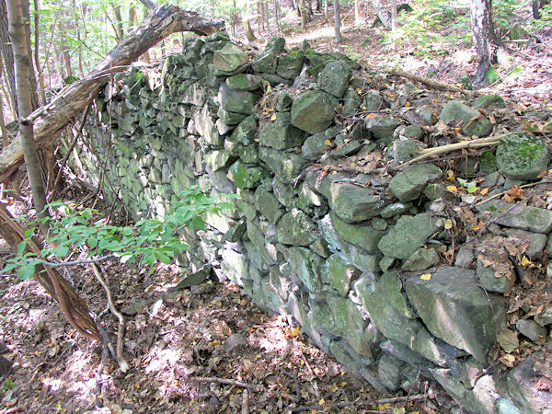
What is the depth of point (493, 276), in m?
1.540
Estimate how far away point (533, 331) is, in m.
1.462
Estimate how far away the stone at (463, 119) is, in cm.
209.8
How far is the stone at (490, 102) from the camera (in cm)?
223.2
